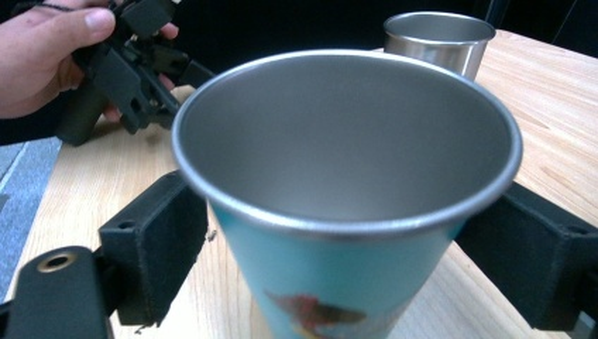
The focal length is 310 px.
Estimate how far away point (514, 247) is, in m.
0.070
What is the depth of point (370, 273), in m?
0.064
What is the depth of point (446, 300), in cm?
15.4
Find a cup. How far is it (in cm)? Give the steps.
Pixel: (456, 31)
Endpoints: (386, 21), (483, 52)
Apparent size = sqrt((483 - 386)**2 + (52 - 21)**2) = 102 px
Real size ~ 7.6 cm
Distance from the camera = focal length * real size / apparent size = 310 * 7.6 / 102 = 23.1 cm
